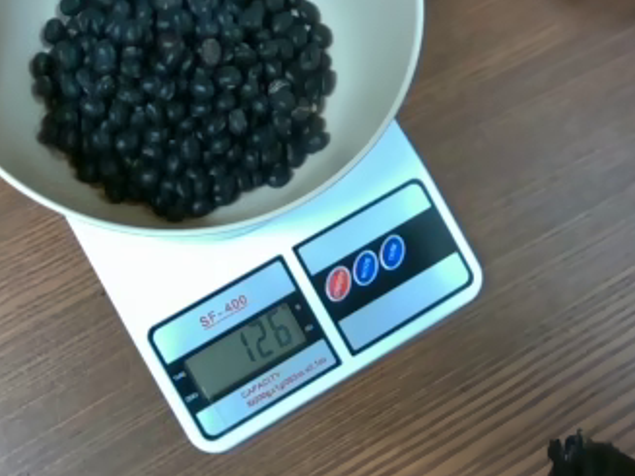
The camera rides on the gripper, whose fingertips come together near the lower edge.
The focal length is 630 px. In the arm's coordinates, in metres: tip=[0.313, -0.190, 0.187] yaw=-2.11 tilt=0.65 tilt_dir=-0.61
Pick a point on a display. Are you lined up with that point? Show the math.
Display: pixel (251, 346)
Where the gripper would land, going straight down: (252, 401)
Offset right in the image ≈ -0.001 m
Offset up in the image ≈ 0.023 m
Image right, in the arm's axes = (cos(yaw), sin(yaw)) = (cos(-2.11), sin(-2.11)) = (-0.513, -0.858)
Image up, in the arm's axes = (-sin(yaw), cos(yaw)) = (0.858, -0.513)
Move = offset right × image right + offset up × image up = -0.001 × (-0.513, -0.858) + 0.023 × (0.858, -0.513) = (0.020, -0.011) m
Target = tip + move = (0.313, -0.190) + (0.020, -0.011) = (0.333, -0.201) m
Length of the move = √(0.020² + (-0.011)²) = 0.023 m
Lined up (within 0.02 m)? 0.023 ≥ 0.02, so no
